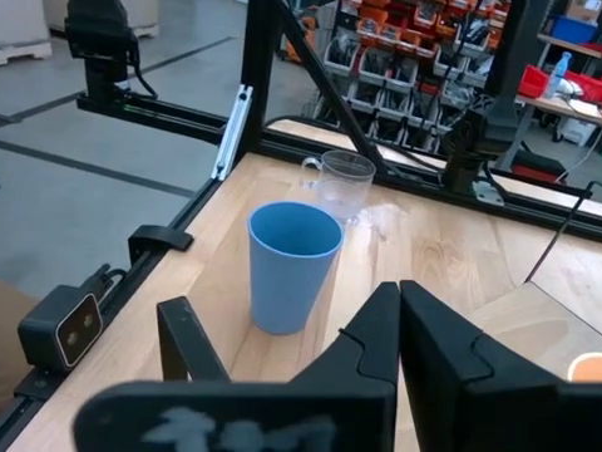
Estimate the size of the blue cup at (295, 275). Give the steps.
Real size: about 12.1 cm
Endpoints: (295, 202), (295, 332)
Size in the image = 332 - 202 = 130 px
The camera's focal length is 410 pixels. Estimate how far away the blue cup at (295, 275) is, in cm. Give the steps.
Depth = focal length * real size / size in the image = 410 * 12.1 / 130 = 38.2 cm
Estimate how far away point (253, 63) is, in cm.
58.9
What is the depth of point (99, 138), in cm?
220.9
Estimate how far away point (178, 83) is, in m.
3.112
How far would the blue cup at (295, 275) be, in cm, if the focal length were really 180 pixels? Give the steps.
Depth = focal length * real size / size in the image = 180 * 12.1 / 130 = 16.8 cm
